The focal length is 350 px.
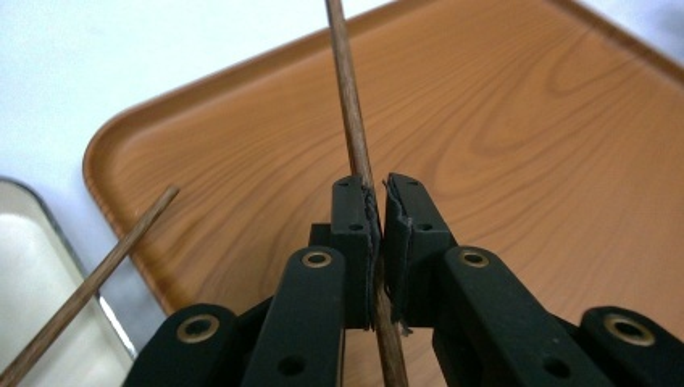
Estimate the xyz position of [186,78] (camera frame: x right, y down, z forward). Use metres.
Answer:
(-0.091, -0.068, 0.205)

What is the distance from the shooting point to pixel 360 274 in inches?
3.16

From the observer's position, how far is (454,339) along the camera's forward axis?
2.80 inches

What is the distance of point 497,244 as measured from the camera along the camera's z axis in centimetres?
17.6

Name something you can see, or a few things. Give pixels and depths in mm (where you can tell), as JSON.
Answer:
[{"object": "tray", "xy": [523, 145], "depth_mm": 213}, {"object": "metal dish", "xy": [33, 297], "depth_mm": 133}, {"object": "chopstick", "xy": [352, 121]}]

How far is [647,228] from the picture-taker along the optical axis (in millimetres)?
197

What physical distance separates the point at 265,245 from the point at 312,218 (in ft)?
0.08

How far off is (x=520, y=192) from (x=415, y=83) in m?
0.09

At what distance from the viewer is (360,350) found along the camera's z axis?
14.1 cm

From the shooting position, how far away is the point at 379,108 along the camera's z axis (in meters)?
0.21

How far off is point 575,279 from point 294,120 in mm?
167

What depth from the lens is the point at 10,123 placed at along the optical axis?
0.566 feet

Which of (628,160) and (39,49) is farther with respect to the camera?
(628,160)

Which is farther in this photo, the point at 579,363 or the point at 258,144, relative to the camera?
the point at 258,144

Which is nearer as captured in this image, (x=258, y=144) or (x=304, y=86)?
(x=258, y=144)

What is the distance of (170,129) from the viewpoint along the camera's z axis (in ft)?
0.59

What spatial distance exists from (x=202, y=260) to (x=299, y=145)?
2.99 inches

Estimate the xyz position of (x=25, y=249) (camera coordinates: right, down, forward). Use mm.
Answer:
(-129, 22, 142)
